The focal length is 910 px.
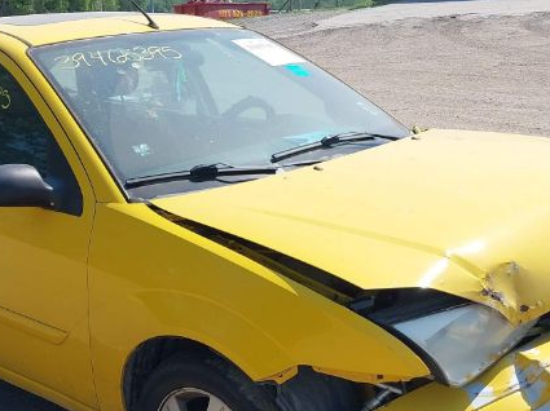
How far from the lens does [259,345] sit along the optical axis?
9.23ft

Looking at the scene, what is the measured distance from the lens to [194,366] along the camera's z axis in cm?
304

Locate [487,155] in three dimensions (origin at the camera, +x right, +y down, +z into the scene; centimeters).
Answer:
(87, -20, 383)

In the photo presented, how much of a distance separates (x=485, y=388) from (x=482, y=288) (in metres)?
0.29

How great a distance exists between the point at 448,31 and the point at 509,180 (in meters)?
18.5

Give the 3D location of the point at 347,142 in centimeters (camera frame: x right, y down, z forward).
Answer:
(31, -27, 405)

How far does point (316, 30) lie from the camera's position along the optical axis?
944 inches

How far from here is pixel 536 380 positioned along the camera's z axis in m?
2.71

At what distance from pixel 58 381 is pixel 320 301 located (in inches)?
56.6

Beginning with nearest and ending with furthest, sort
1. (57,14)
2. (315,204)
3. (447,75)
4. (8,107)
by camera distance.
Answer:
(315,204), (8,107), (57,14), (447,75)

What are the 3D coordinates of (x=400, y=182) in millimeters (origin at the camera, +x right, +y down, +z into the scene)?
(459, -80, 3398)

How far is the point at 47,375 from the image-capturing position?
370cm

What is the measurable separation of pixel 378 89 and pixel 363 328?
41.2 ft

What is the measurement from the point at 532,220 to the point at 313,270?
780 mm

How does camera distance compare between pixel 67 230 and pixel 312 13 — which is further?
pixel 312 13

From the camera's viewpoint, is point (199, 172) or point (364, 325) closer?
point (364, 325)

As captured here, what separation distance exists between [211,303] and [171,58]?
1.56 metres

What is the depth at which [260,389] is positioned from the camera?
2.91 m

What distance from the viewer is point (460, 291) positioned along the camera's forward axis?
268 cm

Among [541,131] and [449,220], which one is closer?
[449,220]

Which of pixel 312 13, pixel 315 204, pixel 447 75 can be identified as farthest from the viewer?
pixel 312 13

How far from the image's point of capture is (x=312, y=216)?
3060 mm

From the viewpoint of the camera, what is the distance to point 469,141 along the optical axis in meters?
4.17
